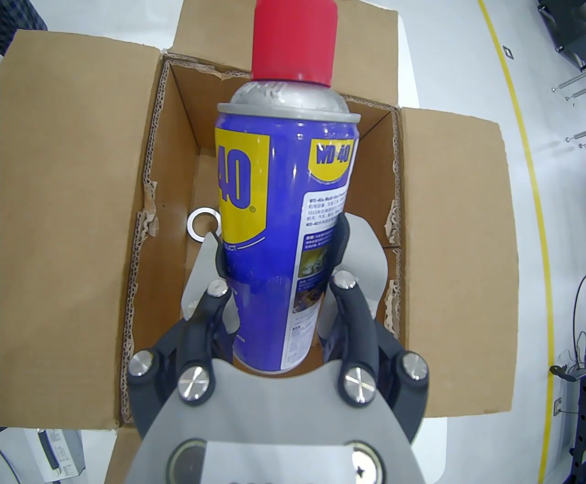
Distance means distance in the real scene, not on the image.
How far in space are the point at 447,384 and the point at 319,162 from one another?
0.244m

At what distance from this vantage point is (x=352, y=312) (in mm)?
75

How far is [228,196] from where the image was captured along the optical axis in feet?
0.318

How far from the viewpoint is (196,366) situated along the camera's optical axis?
60 millimetres

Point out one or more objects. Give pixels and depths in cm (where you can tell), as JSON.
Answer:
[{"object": "spray can", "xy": [284, 183], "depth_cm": 8.5}, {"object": "small metal ring", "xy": [203, 223]}]

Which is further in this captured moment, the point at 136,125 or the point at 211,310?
the point at 136,125

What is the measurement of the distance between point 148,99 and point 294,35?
15.2 cm

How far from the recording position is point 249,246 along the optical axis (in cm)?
10.1

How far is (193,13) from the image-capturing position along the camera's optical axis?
0.623 feet

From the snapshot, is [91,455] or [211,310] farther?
[91,455]

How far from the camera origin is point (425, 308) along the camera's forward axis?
197 millimetres

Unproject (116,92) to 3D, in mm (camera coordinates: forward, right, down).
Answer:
(165, -129, -111)

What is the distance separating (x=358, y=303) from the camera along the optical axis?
0.255 feet

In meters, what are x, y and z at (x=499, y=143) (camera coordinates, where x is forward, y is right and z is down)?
(0.226, 0.250, -0.103)

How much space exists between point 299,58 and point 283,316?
0.373 ft

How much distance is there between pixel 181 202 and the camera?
273 millimetres

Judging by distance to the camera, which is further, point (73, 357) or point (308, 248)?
point (73, 357)

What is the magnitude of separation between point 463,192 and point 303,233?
0.221 m
